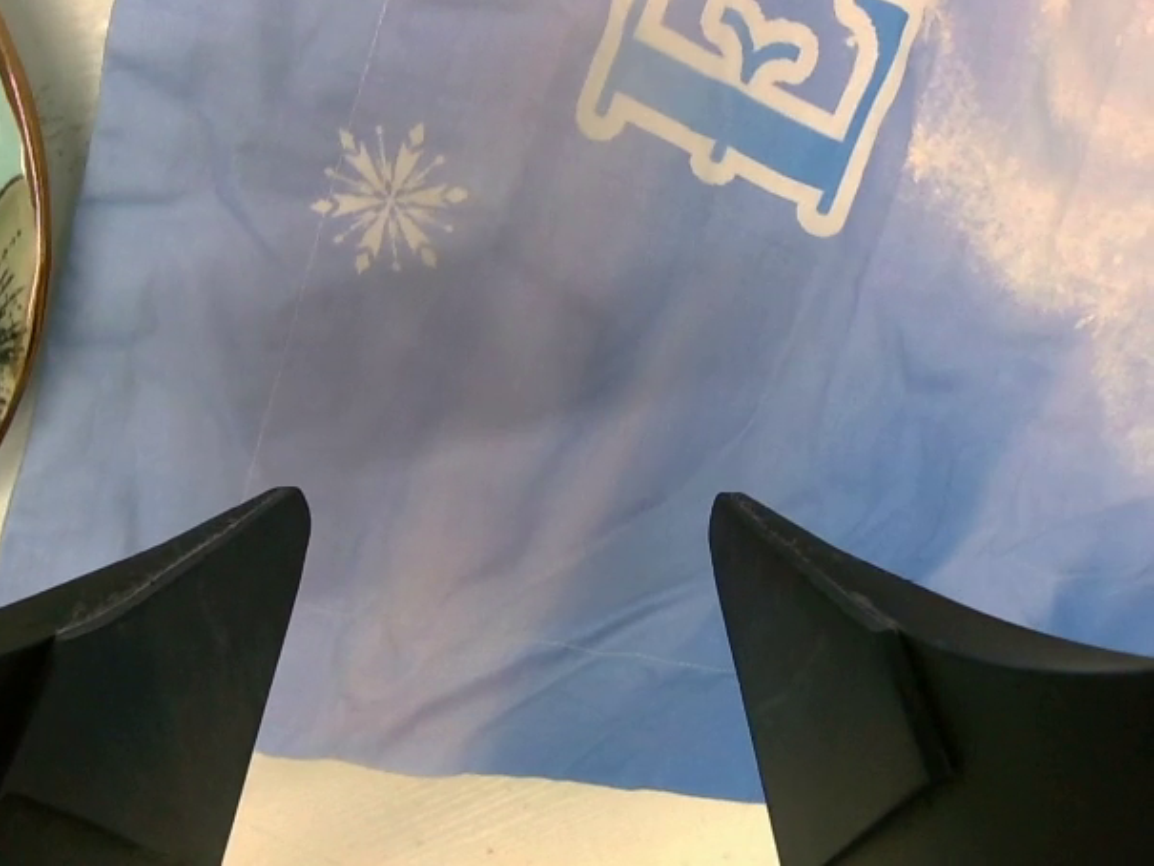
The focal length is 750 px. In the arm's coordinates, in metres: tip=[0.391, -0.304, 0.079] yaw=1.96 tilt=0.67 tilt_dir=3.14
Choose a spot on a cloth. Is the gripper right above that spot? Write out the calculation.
Cloth: at (603, 330)
Spot straight below the gripper: (461, 437)
Offset right in the image ≈ 0.037 m
Offset up in the image ≈ 0.027 m
Image right, in the arm's axes = (cos(yaw), sin(yaw)) = (cos(1.96), sin(1.96)) = (-0.379, 0.925)
Image up, in the arm's axes = (-sin(yaw), cos(yaw)) = (-0.925, -0.379)
Move = offset right × image right + offset up × image up = 0.037 × (-0.379, 0.925) + 0.027 × (-0.925, -0.379) = (-0.039, 0.024) m
Goal = tip + move = (0.391, -0.304) + (-0.039, 0.024) = (0.352, -0.280) m
Distance to move = √((-0.039)² + 0.024²) = 0.046 m
Lined up (within 0.02 m)? 0.046 ≥ 0.02, so no
